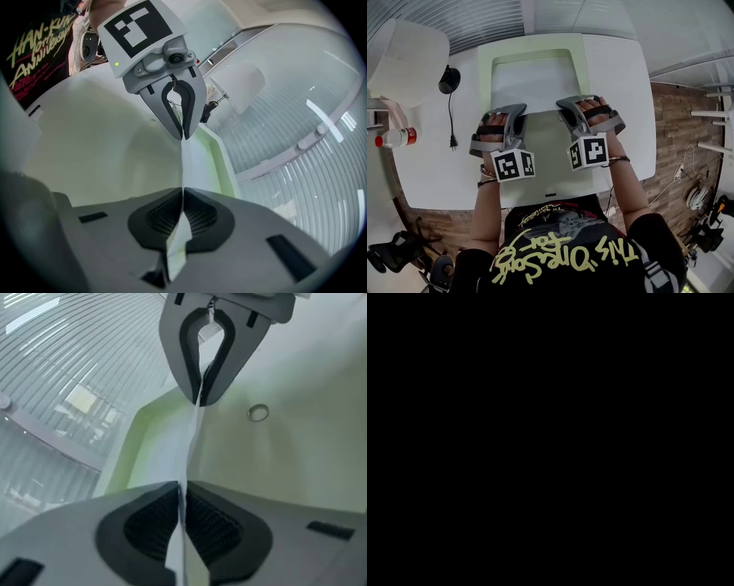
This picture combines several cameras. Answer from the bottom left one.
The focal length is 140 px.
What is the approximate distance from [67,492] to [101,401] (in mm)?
219

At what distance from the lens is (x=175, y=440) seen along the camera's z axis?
0.717ft

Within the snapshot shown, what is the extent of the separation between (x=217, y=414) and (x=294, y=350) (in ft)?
0.463

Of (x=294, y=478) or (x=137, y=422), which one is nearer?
(x=294, y=478)

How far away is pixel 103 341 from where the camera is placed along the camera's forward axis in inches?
13.08

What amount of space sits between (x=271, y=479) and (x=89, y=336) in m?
0.508

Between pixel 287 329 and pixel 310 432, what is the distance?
0.184 meters

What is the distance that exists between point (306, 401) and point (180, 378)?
12.9 cm

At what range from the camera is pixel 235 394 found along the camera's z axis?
186 mm

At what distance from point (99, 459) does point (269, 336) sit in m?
0.402

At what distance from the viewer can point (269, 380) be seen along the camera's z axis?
0.157 meters

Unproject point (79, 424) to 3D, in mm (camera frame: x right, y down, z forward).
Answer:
(-228, -26, 272)

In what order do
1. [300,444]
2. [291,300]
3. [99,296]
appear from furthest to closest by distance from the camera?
[99,296]
[300,444]
[291,300]

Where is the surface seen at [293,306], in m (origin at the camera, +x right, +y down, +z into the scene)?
(0.086, -0.096, 0.064)

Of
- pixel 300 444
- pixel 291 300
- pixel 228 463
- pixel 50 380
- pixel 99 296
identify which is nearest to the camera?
pixel 291 300

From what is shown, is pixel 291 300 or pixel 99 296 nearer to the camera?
pixel 291 300

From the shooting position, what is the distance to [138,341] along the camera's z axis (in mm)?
434

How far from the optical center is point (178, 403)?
0.226 metres

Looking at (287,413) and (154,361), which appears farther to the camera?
(154,361)

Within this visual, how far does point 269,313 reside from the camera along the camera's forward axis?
74 mm

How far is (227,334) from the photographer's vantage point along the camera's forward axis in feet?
0.320

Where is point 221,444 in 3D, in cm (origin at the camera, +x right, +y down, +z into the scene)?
(4.5, 0.6, 17.1)

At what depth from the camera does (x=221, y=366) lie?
0.112 metres
